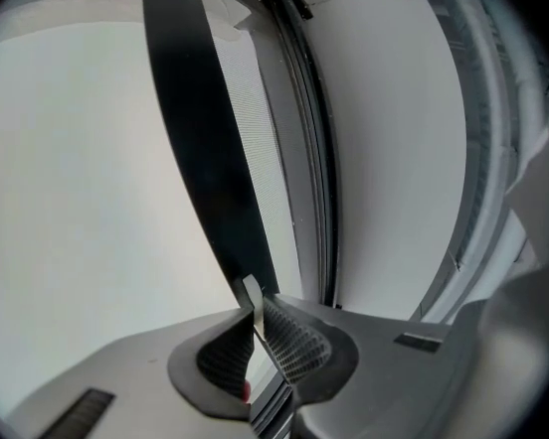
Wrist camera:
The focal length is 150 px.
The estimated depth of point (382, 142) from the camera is 0.248 m.
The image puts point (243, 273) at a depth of 0.102 m.
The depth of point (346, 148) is 0.289 m.
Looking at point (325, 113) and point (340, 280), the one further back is point (340, 280).
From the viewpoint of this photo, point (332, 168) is 0.314 m away.
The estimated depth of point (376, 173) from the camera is 0.278 m.
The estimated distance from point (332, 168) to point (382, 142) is 0.115 m.
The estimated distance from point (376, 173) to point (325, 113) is 0.159 m.
